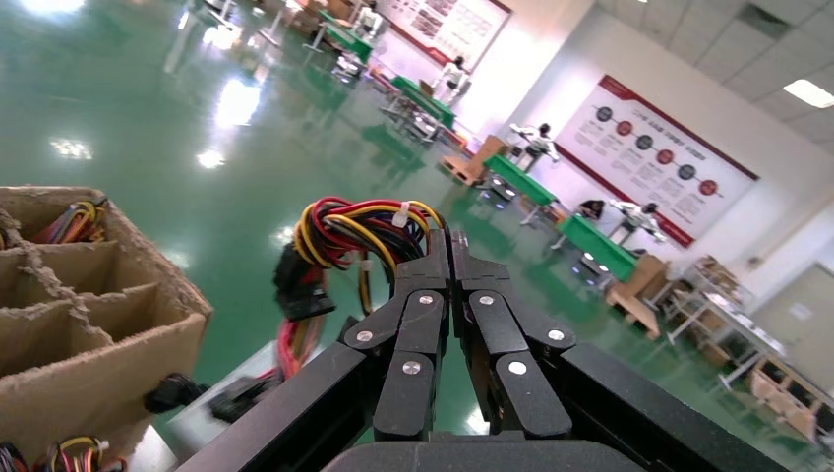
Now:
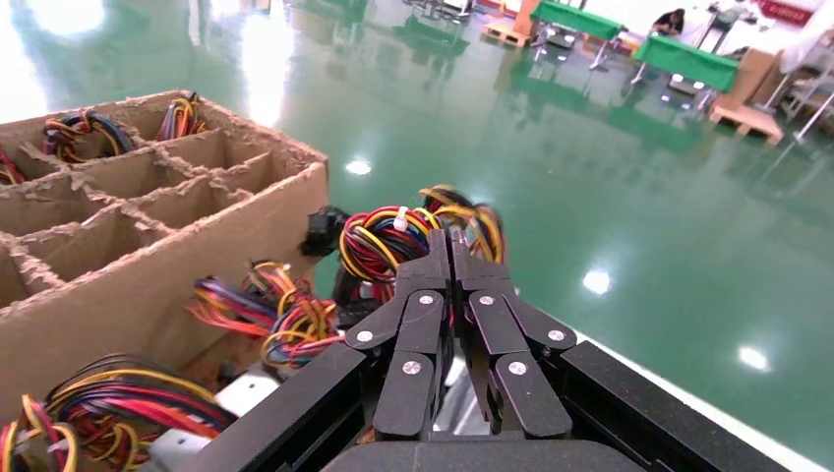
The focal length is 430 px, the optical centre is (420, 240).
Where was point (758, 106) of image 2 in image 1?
[645, 301]
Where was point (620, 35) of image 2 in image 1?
[551, 204]
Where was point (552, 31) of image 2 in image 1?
[497, 181]
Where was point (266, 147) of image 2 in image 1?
[155, 278]
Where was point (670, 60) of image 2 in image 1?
[585, 240]
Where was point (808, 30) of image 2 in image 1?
[689, 253]
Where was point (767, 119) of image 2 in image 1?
[650, 315]
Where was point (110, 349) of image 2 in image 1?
out of view
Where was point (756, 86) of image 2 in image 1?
[646, 284]
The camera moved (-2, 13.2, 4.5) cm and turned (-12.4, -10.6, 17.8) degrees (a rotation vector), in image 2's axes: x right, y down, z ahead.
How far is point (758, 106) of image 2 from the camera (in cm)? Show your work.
Match in image 1: (645, 301)
Lens distortion: small
Corrected for the turn = (645, 301) rotated by (12.4, 10.6, -17.8) degrees = (755, 115)
Disparity in y = 115 - 106 = 9 px, too small to triangulate
Estimated depth ~ 604.6 cm
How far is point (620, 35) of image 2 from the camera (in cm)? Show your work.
Match in image 1: (551, 204)
Lens distortion: small
Corrected for the turn = (551, 204) rotated by (12.4, 10.6, -17.8) degrees = (618, 44)
Disparity in y = 44 - 35 = 9 px, too small to triangulate
Estimated depth ~ 622.3 cm
